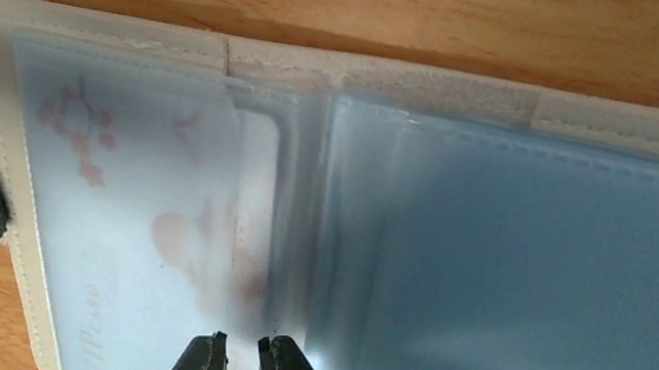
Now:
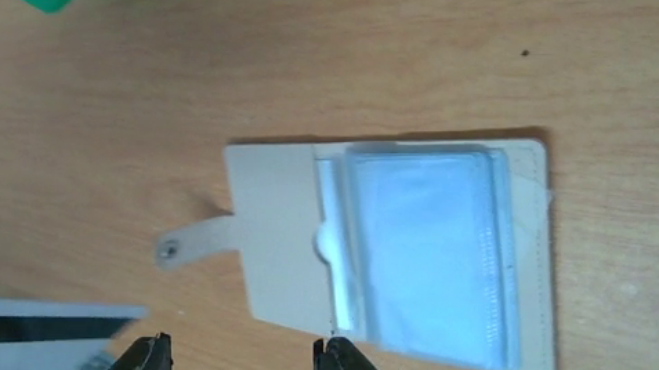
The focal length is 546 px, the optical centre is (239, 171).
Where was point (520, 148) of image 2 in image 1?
out of view
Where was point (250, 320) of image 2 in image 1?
[30, 359]
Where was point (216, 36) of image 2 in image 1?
out of view
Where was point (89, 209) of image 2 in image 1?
out of view
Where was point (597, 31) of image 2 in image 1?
out of view
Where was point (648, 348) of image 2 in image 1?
out of view
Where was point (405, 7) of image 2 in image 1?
out of view
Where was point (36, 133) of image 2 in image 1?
out of view
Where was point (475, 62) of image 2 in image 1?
out of view
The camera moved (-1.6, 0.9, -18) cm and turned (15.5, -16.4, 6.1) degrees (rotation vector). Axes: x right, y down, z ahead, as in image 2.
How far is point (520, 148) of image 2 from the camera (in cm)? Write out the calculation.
Match in image 1: out of view, so can't triangulate
Estimated depth ~ 20.3 cm
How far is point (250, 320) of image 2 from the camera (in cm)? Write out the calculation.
Match in image 1: (30, 359)
Lens distortion: small
With the camera's turn undone = (30, 359) rotated by (-15.5, 16.4, -6.1) degrees = (210, 543)
Disparity in y = 543 - 320 = 223 px
Pixels from centre = 543 - 171 = 372 px
Depth = (focal length * move down - pixels from centre * move ahead) / disparity = (546 * 0.9 - 372 * (-18)) / 223 = (491.4 - (-6696)) / 223 = 7187.4 / 223 = 32.2 cm
